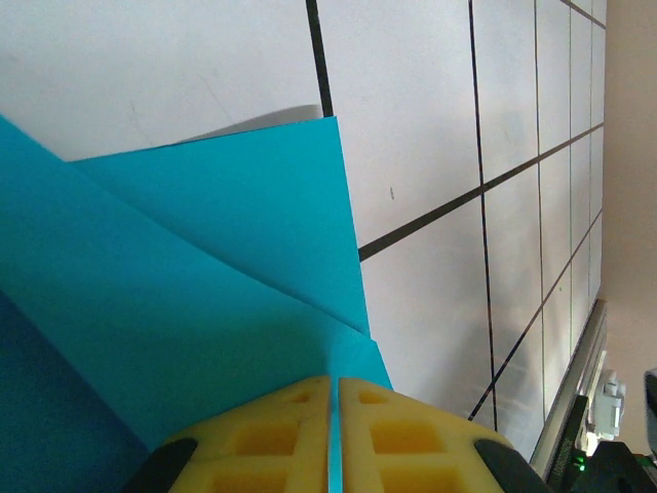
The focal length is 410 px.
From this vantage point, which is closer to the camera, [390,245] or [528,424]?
[390,245]

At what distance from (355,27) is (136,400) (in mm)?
101

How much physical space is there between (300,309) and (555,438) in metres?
0.355

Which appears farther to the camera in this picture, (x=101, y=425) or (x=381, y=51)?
(x=381, y=51)

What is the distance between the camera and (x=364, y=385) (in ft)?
0.277

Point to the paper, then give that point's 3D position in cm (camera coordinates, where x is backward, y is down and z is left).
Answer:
[205, 288], at (-7.1, 0.7, 2.1)

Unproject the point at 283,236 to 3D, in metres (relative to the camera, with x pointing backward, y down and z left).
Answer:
(-0.089, -0.003, 0.009)

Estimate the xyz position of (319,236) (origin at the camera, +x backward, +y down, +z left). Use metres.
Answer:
(-0.097, -0.003, 0.002)

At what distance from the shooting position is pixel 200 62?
0.074m

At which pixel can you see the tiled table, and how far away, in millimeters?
[431,123], 143 millimeters

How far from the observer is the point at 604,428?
1.564ft

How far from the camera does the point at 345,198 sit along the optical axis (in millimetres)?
104

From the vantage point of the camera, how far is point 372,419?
71mm

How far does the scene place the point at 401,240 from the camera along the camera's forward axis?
0.131m

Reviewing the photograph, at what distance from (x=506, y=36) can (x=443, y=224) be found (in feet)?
0.374

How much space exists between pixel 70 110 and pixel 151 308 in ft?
0.103

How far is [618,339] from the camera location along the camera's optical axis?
580 millimetres

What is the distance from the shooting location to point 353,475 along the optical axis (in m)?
0.057

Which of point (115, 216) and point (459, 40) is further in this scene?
point (459, 40)
